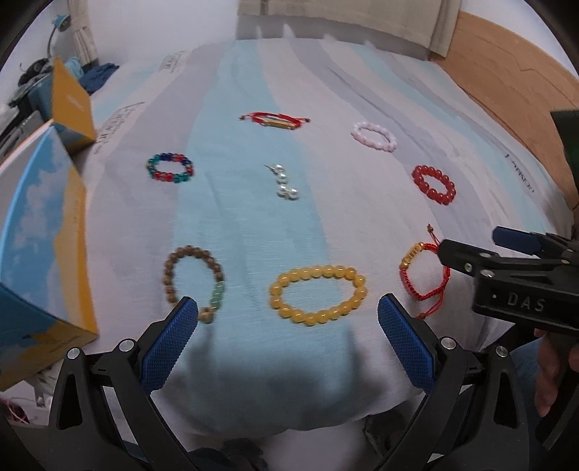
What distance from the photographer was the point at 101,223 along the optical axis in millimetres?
193

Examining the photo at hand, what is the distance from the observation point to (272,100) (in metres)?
0.375

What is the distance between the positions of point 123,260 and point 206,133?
0.703ft

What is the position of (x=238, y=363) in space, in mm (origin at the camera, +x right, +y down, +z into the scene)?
(-36, 91, 141)

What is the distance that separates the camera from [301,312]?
0.162 meters

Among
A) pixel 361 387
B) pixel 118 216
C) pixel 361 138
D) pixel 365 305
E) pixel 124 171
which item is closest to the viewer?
pixel 361 387

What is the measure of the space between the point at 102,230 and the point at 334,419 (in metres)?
0.293

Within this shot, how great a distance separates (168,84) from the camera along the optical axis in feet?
1.585

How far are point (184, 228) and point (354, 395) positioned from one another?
0.679 feet

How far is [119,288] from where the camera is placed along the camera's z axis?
158 mm

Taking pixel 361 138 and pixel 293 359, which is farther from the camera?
pixel 361 138

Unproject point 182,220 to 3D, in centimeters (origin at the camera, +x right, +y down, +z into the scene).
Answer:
(-10.3, -1.7, 20.1)

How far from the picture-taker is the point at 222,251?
0.189 m

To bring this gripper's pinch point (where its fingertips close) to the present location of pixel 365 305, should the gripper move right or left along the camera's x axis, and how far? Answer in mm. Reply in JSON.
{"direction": "right", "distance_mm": 64}

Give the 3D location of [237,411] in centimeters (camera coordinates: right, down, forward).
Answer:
(-3.6, 12.5, 12.1)

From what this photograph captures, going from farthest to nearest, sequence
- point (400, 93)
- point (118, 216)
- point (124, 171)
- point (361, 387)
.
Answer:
point (400, 93) > point (124, 171) > point (118, 216) > point (361, 387)

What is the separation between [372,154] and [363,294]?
0.672ft

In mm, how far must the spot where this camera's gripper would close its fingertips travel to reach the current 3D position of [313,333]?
50

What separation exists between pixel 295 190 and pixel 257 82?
16.03 inches

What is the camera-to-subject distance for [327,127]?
1.024 ft

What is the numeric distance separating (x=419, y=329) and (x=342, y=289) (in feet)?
0.343

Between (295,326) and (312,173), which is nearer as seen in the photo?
(295,326)

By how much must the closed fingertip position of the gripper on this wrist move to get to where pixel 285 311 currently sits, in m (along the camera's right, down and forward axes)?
(-0.001, 0.020, 0.032)

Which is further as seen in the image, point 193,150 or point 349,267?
point 193,150

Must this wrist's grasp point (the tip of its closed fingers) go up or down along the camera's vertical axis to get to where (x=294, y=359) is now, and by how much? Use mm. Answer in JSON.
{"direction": "down", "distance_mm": 54}

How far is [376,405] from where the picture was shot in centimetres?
12.7

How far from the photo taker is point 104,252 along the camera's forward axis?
175 mm
